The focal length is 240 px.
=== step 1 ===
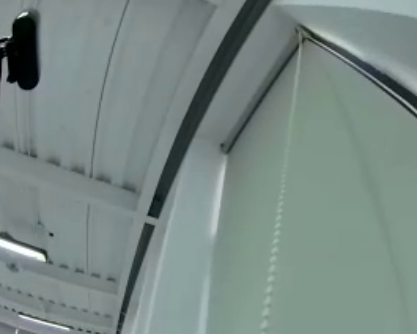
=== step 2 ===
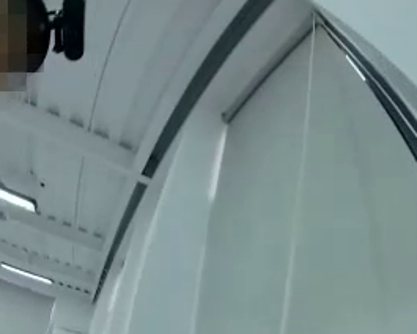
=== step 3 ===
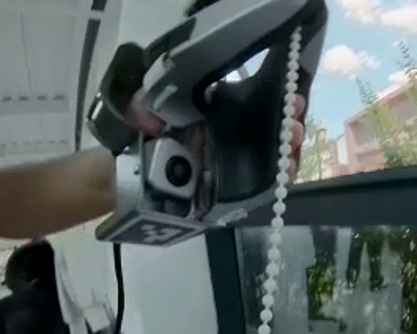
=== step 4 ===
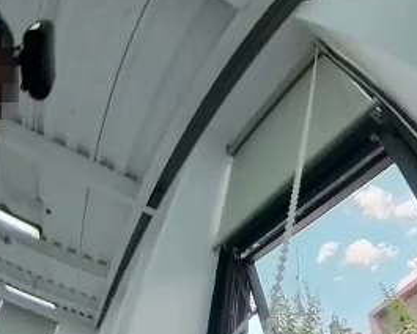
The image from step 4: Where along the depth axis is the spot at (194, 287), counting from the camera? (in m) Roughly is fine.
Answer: about 0.7 m
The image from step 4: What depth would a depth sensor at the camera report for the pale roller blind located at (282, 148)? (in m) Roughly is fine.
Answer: about 0.8 m
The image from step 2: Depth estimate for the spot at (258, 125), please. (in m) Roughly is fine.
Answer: about 1.0 m
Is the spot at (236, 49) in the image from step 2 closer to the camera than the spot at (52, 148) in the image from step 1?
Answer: yes
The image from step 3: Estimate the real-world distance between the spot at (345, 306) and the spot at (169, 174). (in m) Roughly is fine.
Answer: about 0.6 m
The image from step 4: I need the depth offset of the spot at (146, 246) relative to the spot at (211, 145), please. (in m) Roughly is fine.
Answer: about 0.4 m
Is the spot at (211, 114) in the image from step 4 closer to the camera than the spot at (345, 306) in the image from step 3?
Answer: no
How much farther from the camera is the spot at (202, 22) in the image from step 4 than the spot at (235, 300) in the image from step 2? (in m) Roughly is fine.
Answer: 0.8 m
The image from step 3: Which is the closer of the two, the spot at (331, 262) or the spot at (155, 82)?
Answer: the spot at (155, 82)
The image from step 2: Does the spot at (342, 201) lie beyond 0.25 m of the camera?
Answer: yes
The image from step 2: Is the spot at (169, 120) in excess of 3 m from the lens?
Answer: no
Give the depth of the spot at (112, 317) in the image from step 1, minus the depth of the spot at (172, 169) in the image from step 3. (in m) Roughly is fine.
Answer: 3.8 m
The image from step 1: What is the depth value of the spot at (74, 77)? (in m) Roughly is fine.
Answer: about 1.6 m
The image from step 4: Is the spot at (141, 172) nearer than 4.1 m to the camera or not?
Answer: yes
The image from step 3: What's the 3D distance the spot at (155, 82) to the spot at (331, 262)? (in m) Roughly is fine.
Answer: about 0.6 m
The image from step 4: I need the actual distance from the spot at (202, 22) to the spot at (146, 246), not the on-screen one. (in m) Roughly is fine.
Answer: about 1.5 m
